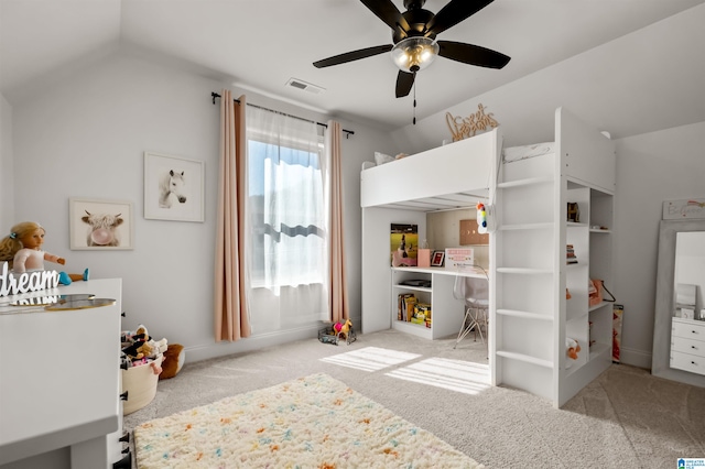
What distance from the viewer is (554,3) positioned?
2.06 metres

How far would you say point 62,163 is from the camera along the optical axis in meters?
2.44

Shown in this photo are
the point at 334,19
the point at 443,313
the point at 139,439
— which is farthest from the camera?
the point at 443,313

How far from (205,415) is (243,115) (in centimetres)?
257

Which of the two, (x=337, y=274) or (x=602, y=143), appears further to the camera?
(x=337, y=274)

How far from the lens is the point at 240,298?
10.2 ft

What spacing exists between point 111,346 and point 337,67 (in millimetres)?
2793

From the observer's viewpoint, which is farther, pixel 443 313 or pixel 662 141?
pixel 443 313

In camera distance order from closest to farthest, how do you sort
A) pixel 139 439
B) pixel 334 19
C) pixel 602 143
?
pixel 139 439 < pixel 334 19 < pixel 602 143

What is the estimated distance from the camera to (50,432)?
411 millimetres

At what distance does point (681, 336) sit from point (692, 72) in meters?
2.00

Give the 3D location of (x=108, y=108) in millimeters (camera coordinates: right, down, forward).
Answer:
(-1981, -1024, 2617)

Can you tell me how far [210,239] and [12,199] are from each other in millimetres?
1347

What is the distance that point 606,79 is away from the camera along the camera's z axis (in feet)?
8.58

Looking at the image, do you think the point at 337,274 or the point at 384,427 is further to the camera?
the point at 337,274

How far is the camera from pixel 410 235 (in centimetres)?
433

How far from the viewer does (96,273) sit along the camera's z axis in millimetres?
2547

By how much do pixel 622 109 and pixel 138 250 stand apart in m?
4.27

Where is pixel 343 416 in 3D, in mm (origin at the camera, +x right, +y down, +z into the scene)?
(-58, 1137, 2012)

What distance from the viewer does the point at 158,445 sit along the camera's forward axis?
173 cm

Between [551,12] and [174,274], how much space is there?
3525 mm

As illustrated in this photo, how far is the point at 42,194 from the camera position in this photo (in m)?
2.37

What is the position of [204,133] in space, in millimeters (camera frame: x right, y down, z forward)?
(-1409, -959, 3066)
